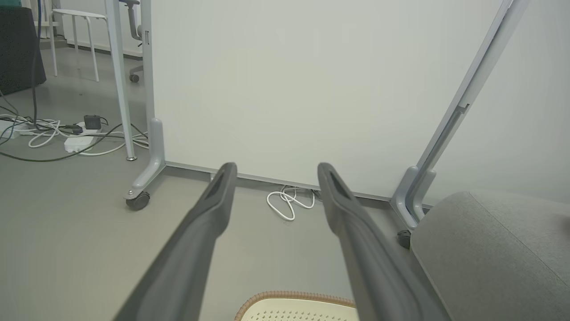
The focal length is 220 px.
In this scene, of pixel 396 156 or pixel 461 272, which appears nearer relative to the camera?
pixel 461 272

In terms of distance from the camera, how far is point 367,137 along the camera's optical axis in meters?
0.77

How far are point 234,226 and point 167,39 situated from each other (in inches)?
23.80

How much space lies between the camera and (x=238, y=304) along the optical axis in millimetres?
511

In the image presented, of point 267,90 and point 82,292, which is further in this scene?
point 267,90

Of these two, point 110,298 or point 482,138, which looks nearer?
point 110,298

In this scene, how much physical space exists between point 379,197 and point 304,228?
0.36m

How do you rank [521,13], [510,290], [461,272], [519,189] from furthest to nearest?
[519,189], [521,13], [461,272], [510,290]

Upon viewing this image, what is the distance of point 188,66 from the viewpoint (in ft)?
2.16

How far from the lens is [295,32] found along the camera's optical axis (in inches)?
24.17

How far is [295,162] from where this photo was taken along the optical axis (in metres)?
0.82

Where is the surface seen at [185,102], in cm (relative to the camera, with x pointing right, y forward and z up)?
(-32.3, 71.1, 16.8)

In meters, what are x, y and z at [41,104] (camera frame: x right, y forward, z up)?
(-1.382, 1.164, 0.275)

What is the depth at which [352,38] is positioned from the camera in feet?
2.03

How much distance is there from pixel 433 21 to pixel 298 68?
1.317 feet

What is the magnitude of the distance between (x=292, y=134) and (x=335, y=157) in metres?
0.19

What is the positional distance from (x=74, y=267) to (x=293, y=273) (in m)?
0.55

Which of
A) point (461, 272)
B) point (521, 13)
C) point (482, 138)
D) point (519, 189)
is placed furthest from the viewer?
point (519, 189)

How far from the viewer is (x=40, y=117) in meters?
1.05

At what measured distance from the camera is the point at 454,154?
2.622 ft

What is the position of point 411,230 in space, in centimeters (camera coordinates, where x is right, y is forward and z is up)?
(45.7, 77.5, -27.8)

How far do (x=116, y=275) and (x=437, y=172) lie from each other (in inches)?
42.46

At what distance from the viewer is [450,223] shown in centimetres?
51.4
